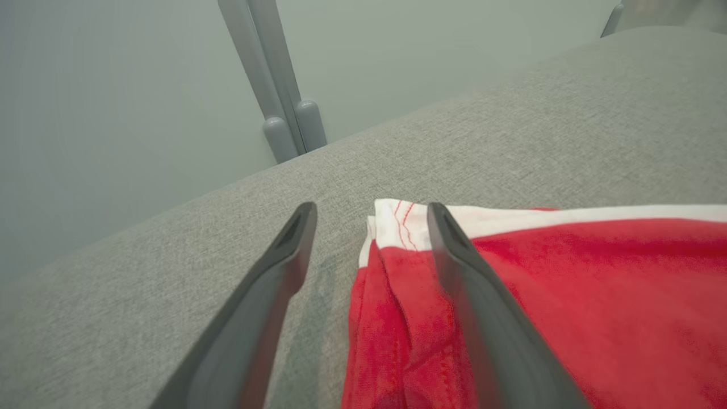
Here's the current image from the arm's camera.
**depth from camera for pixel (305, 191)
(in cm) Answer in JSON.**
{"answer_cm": 17.2}

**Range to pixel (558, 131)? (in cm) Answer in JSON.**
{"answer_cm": 18.4}

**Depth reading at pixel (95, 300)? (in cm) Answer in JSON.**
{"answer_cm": 13.2}

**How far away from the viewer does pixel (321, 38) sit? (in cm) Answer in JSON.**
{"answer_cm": 41.8}

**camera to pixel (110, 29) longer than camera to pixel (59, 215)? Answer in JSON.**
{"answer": false}

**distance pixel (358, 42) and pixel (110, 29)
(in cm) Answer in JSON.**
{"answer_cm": 31.9}

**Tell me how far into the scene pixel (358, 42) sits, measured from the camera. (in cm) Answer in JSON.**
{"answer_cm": 44.8}

